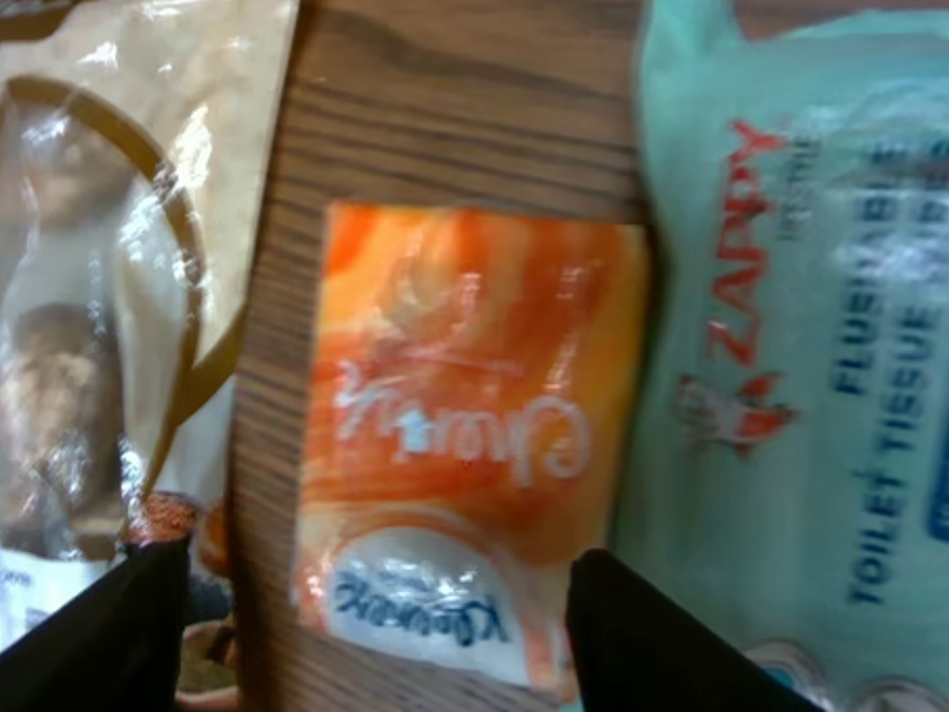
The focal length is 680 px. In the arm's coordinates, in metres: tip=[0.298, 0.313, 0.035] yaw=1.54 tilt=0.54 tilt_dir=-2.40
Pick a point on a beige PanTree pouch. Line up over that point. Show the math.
Beige PanTree pouch: pixel (59, 80)
Spot straight below the gripper: (419, 543)
Offset right in the picture ≈ -0.077 m
Offset up in the picture ≈ 0.082 m
Picture right, in the arm's axes = (cos(yaw), sin(yaw)) = (cos(1.54), sin(1.54)) = (0.031, 1.000)
Picture up, in the arm's axes = (-sin(yaw), cos(yaw)) = (-1.000, 0.031)
Move = offset right × picture right + offset up × picture up = -0.077 × (0.031, 1.000) + 0.082 × (-1.000, 0.031) = (-0.084, -0.074) m
New position = tip + move = (0.298, 0.313) + (-0.084, -0.074) = (0.214, 0.239) m
Distance to move = √((-0.084)² + (-0.074)²) = 0.112 m
Lined up before the move (within 0.02 m)? 0.112 ≥ 0.02, so no
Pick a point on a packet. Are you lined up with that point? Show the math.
Packet: pixel (483, 309)
Spot straight below the gripper: (419, 543)
Offset right in the picture ≈ 0.010 m
Offset up in the picture ≈ 0.037 m
Picture right, in the arm's axes = (cos(yaw), sin(yaw)) = (cos(1.54), sin(1.54)) = (0.031, 1.000)
Picture up, in the arm's axes = (-sin(yaw), cos(yaw)) = (-1.000, 0.031)
Move = offset right × picture right + offset up × picture up = 0.010 × (0.031, 1.000) + 0.037 × (-1.000, 0.031) = (-0.037, 0.011) m
New position = tip + move = (0.298, 0.313) + (-0.037, 0.011) = (0.261, 0.324) m
Distance to move = √((-0.037)² + 0.011²) = 0.039 m
Lined up (within 0.02 m)? 0.039 ≥ 0.02, so no
